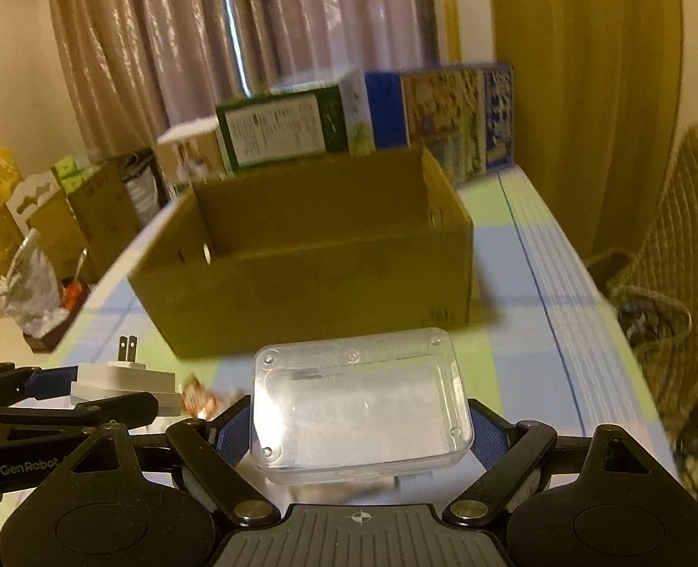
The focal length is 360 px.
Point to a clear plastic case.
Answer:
(362, 403)

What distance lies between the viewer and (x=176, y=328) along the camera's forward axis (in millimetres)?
369

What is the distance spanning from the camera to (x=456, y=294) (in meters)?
0.349

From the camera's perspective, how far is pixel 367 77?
53.3 cm

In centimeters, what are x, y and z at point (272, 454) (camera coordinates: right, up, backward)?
(-2.5, -5.4, -10.7)

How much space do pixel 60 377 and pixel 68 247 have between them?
1.227 metres

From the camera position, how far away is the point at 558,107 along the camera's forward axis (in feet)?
2.092

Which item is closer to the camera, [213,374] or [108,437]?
[108,437]

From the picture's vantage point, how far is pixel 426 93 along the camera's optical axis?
51.2 centimetres

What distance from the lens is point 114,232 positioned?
4.129 ft

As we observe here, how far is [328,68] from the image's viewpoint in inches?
53.07

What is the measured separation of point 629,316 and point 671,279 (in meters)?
0.150

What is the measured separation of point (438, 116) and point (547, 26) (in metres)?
0.366

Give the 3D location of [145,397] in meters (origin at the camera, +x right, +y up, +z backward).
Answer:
(-0.110, -0.059, -0.169)

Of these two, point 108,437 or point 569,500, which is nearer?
point 569,500

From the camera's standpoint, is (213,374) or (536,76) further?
(536,76)

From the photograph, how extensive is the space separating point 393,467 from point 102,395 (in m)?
0.177

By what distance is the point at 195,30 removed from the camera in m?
1.233
